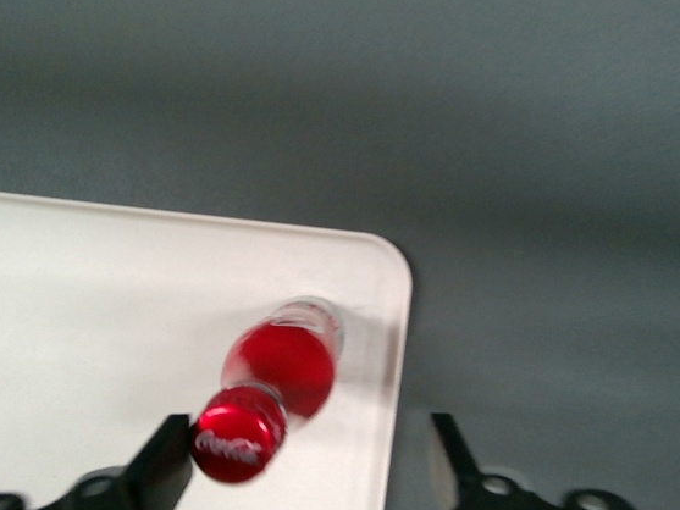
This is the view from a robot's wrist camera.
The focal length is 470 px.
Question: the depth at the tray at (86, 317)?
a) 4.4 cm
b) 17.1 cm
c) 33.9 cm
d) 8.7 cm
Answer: c

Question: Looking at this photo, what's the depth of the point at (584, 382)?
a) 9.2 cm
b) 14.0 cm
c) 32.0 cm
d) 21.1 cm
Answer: c

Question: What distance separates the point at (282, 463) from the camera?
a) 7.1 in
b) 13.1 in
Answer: b

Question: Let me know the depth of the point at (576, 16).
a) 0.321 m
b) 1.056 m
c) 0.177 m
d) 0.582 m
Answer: a

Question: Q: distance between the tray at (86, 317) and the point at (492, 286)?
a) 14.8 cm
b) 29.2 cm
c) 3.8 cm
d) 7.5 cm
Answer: b

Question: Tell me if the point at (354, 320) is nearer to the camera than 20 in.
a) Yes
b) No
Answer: a

